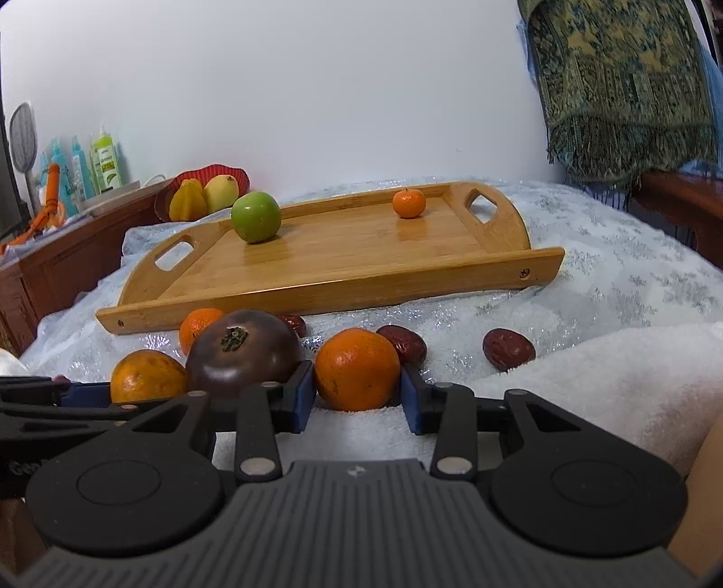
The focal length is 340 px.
From where the picture was taken, the surface at (271, 289) is about 0.22 m away.
The camera is separated from the surface at (314, 236) by 0.35 m.
The segment joining the surface at (135, 382) and the surface at (271, 289) has a length of 0.11 m.
The distance between the camera and the surface at (442, 81) comes out to 0.64 m.
The surface at (157, 261) sits 0.37 m from the camera.
The surface at (115, 334) has a depth from the camera of 0.25 m.
The surface at (135, 382) appears at a camera distance of 0.14 m.
Measured from the camera, the surface at (418, 234) is 0.31 m away.
